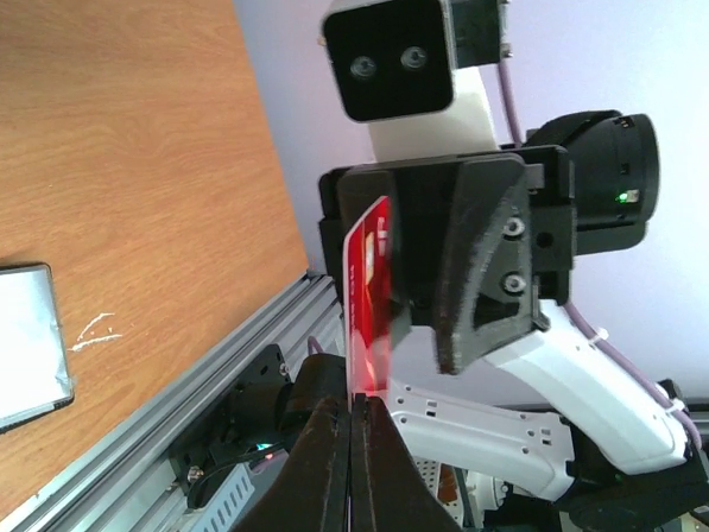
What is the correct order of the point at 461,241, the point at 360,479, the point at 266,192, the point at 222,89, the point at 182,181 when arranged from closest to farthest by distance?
the point at 360,479, the point at 461,241, the point at 182,181, the point at 222,89, the point at 266,192

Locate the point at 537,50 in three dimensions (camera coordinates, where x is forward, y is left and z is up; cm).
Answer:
(56.1, -22.3, 26.3)

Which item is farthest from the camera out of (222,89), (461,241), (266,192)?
(266,192)

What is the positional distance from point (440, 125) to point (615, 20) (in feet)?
1.62

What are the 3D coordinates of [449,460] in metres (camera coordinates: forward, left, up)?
(0.418, -0.085, -0.173)

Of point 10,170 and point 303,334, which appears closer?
point 10,170

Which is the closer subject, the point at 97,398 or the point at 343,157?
the point at 97,398

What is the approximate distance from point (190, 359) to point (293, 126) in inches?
14.94

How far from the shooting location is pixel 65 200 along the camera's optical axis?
356 millimetres

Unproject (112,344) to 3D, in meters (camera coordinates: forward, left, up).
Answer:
(0.378, 0.199, -0.065)

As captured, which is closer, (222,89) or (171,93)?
(171,93)

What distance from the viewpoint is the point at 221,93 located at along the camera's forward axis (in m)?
0.56

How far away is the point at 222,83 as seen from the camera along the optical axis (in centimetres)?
56.7

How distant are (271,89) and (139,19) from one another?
23.7 centimetres

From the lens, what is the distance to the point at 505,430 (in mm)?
415

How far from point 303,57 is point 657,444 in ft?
1.95

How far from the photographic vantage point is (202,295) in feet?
1.59

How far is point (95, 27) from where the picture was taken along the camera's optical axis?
40.1cm

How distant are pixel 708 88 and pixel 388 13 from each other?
561mm

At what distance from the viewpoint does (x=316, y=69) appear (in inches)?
25.32

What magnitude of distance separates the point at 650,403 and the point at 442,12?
334 mm

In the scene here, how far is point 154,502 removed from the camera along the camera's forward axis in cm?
39.9

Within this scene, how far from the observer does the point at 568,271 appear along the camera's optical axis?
0.19 meters
